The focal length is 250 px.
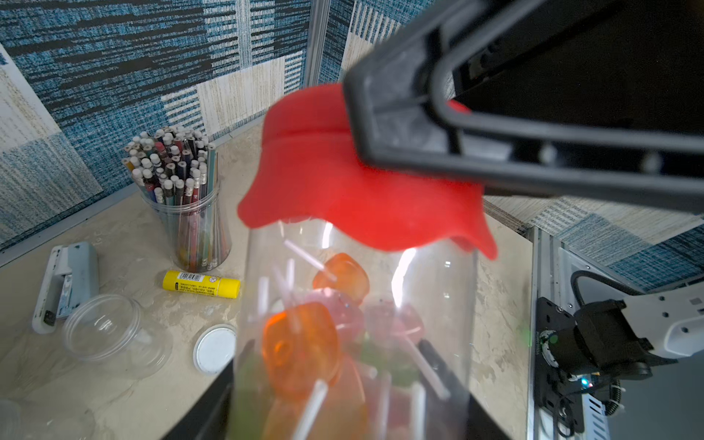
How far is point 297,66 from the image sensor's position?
68.1 centimetres

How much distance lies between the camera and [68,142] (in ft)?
1.145

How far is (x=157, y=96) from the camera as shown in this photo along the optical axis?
421 millimetres

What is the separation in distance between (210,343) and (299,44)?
0.658 meters

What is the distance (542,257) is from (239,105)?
30.73 inches

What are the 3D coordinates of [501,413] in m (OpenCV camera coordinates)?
(0.234, 0.272, 0.358)

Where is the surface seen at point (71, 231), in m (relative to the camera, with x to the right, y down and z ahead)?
(-0.395, 0.026, 0.361)

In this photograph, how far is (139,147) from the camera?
245mm

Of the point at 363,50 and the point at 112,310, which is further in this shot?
the point at 363,50

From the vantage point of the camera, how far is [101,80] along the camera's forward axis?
348mm

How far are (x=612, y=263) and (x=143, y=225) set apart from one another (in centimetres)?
98.1

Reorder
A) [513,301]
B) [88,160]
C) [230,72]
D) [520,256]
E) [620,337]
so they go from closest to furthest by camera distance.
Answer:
[620,337] → [88,160] → [513,301] → [230,72] → [520,256]

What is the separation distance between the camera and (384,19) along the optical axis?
0.559 metres

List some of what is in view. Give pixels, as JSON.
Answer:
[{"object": "clear jar", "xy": [354, 323]}]

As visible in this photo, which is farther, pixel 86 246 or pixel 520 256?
pixel 520 256

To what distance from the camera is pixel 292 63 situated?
0.657m

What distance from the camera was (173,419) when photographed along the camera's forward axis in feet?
0.896

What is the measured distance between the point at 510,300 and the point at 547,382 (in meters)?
0.128
